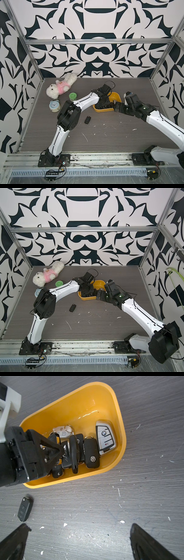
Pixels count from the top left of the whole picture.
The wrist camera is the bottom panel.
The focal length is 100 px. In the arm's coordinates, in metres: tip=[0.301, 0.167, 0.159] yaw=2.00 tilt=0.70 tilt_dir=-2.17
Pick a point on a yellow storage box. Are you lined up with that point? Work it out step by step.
Yellow storage box: at (121, 428)
Going straight down, the gripper lands at: (109, 501)
Error right in the picture ~ 0.034 m
Error up in the picture ~ 0.120 m
Picture right, in the arm's axes = (cos(yaw), sin(yaw)) = (cos(2.00), sin(2.00)) = (-0.416, 0.909)
Picture up, in the arm's axes = (-sin(yaw), cos(yaw)) = (-0.909, -0.416)
Move = error right * picture right + error up * picture up = 0.034 * (-0.416, 0.909) + 0.120 * (-0.909, -0.416) = (-0.123, -0.019) m
Goal = tip + move = (0.301, 0.167) + (-0.123, -0.019) = (0.178, 0.148) m
Length of the move = sqrt((-0.123)**2 + (-0.019)**2) = 0.124 m
Lined up (within 0.02 m)? 0.124 >= 0.02, so no
